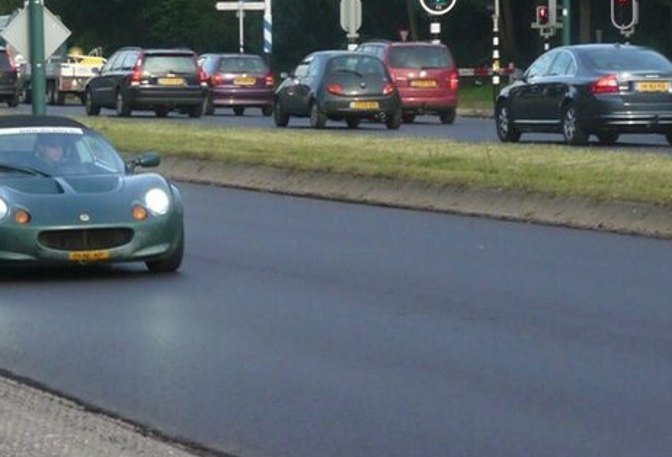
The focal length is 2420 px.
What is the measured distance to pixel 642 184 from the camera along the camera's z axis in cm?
2390

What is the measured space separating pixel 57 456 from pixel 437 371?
307 cm

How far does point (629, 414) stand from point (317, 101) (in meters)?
34.2

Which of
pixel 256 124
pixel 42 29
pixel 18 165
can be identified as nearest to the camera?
pixel 18 165

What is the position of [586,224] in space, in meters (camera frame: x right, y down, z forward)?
(2.33, -0.03, 22.48)

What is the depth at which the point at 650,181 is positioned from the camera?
24.3m

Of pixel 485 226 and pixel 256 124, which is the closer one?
pixel 485 226

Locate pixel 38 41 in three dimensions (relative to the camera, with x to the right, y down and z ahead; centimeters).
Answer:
(-409, -257, 3321)

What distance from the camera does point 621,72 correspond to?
34.7m

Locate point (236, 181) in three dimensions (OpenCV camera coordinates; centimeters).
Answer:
(-124, -59, 3015)

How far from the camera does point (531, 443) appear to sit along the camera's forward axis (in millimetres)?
10001

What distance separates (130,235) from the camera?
57.7 ft

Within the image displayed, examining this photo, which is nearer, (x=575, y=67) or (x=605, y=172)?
(x=605, y=172)

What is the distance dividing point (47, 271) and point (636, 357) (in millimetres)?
7097

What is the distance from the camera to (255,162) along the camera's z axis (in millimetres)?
30502

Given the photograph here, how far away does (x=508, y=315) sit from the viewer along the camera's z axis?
1501 centimetres

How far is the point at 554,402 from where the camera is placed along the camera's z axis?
11.1m

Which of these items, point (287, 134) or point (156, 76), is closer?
point (287, 134)

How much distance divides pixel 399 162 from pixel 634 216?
730cm

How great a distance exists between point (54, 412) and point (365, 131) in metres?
32.9

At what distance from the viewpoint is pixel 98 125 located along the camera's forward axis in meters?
43.3

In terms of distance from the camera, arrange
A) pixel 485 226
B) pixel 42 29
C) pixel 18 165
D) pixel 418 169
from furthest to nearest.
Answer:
pixel 42 29 > pixel 418 169 > pixel 485 226 > pixel 18 165

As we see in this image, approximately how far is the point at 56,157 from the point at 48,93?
5364 cm
